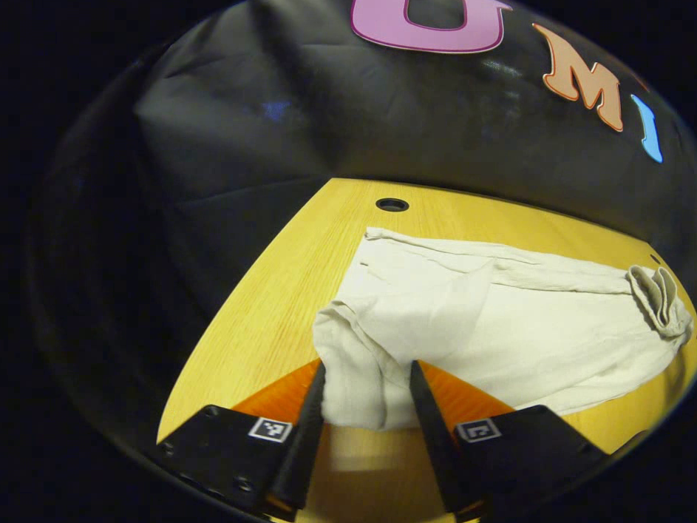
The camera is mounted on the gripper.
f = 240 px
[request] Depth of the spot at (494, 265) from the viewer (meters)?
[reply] around 0.226 m
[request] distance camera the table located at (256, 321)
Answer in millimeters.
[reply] around 182 mm
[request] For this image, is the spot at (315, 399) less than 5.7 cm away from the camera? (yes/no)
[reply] no
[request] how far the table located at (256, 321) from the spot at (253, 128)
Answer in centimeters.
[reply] around 42.6 cm
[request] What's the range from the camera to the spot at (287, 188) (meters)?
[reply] around 0.488 m
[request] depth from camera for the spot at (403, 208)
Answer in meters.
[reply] around 0.376 m
